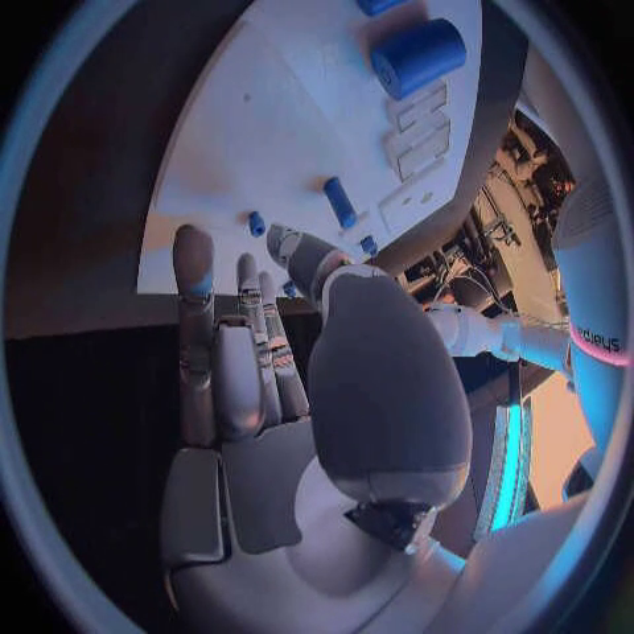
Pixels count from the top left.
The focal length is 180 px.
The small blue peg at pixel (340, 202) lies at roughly 5.5 inches from the camera.
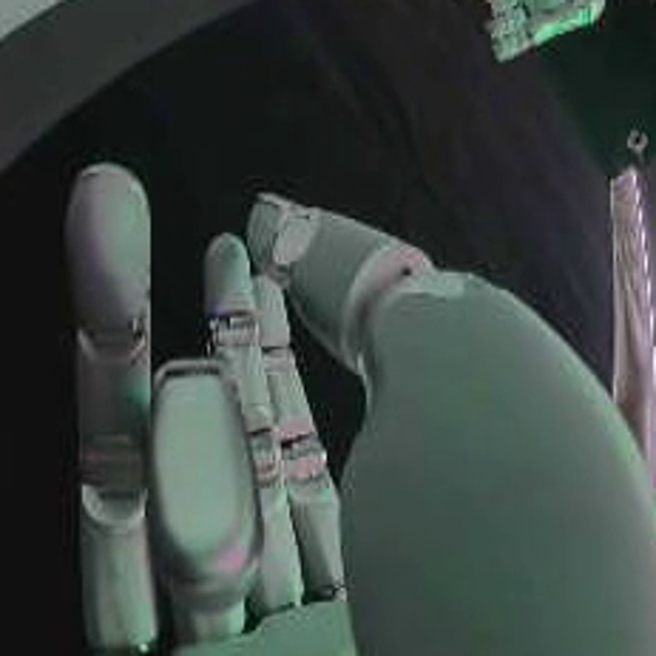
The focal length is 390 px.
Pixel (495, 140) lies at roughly 55.8 inches from the camera.
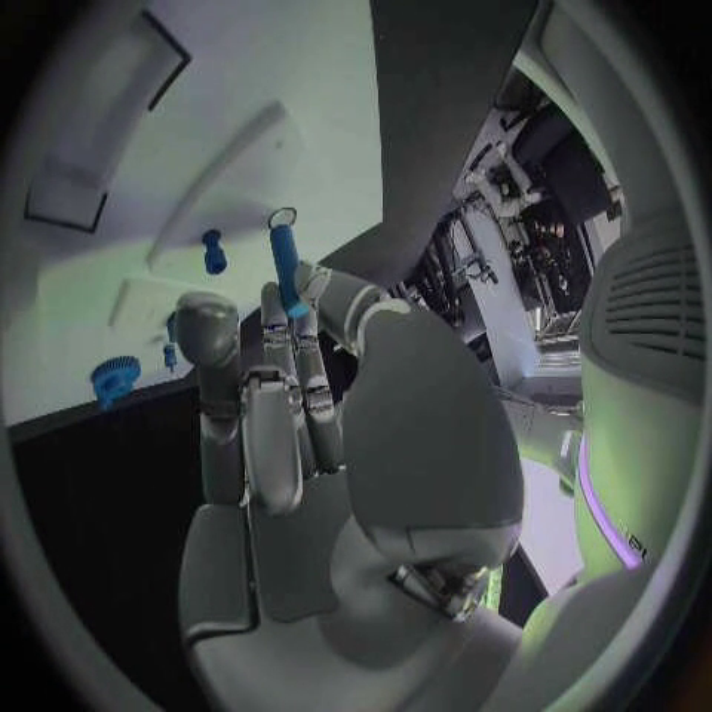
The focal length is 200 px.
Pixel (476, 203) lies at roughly 83.1 inches from the camera.
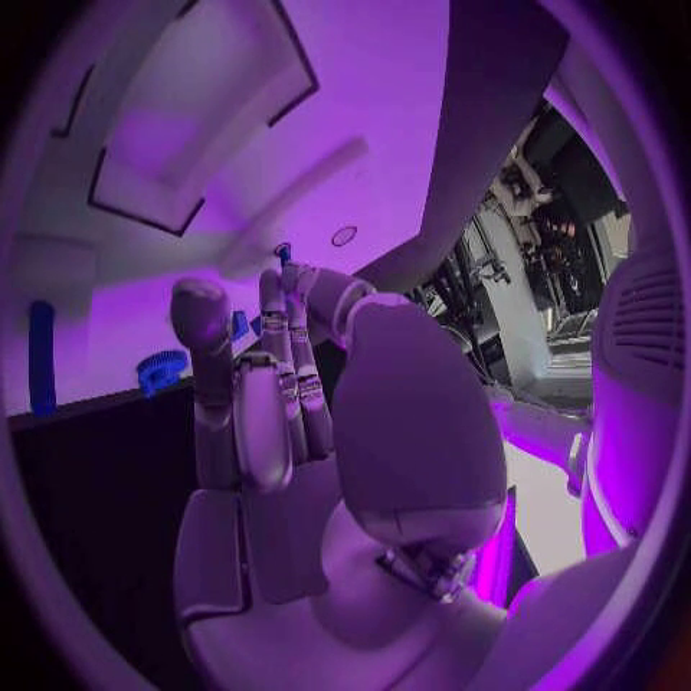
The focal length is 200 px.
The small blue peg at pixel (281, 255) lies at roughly 4.9 inches from the camera.
